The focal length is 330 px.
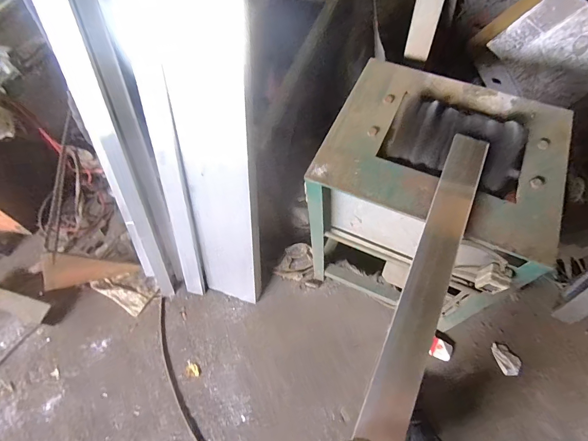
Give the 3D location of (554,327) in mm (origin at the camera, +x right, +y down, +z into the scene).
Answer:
(1073, 437, 1304)

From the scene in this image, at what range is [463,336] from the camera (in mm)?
1316

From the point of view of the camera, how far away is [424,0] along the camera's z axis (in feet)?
3.055

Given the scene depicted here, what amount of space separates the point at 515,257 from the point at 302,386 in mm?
960

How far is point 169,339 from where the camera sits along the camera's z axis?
4.687 feet

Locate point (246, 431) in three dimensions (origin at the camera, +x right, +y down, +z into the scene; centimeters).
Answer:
(-17.0, 77.5, 127.0)

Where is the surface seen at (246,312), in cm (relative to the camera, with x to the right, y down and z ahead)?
(-19.5, 38.6, 144.5)

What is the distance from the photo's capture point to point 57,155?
165.1 cm

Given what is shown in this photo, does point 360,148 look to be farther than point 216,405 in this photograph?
No

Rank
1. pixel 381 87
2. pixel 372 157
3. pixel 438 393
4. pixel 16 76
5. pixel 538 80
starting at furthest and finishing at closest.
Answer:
1. pixel 16 76
2. pixel 538 80
3. pixel 438 393
4. pixel 381 87
5. pixel 372 157

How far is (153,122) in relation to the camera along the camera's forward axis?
104.2 centimetres

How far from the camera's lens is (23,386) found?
1.395 metres

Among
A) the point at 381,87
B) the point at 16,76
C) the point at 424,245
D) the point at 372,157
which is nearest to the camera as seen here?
the point at 424,245

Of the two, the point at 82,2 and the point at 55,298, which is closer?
the point at 82,2

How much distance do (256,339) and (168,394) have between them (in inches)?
14.86

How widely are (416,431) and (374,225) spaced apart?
72.8cm

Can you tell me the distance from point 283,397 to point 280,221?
695mm

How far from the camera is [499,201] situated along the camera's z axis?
75.5cm

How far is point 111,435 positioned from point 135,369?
0.217 metres

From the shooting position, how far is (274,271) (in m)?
1.491

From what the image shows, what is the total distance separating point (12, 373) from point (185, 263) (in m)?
0.789

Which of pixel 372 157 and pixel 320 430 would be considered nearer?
pixel 372 157

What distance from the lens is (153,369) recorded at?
1378 mm
